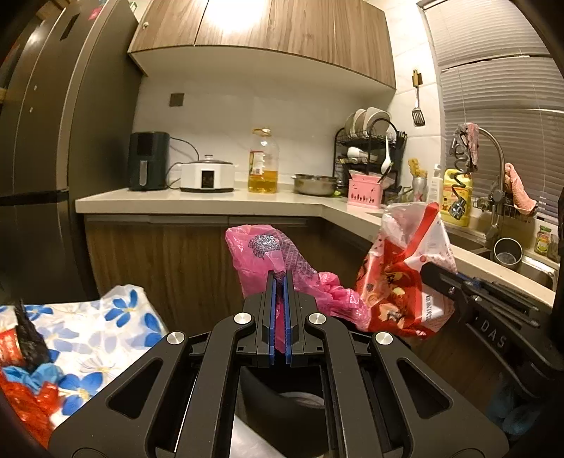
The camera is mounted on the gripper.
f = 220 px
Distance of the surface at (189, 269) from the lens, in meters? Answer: 0.733 m
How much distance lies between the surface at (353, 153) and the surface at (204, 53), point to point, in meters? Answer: 0.983 m
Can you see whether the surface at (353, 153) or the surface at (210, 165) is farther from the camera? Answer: the surface at (353, 153)
